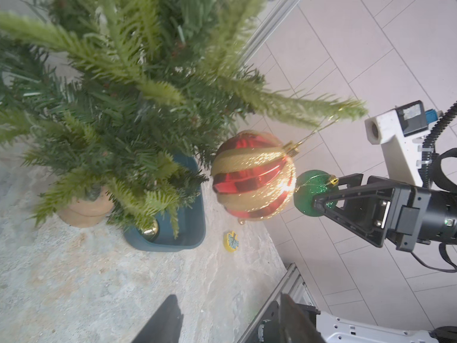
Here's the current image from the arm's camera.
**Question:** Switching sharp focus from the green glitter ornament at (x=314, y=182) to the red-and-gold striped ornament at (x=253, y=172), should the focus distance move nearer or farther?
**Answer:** nearer

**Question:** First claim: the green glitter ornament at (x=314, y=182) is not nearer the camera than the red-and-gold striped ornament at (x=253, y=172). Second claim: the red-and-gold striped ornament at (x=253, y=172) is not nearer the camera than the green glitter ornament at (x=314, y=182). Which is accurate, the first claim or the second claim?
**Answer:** the first claim

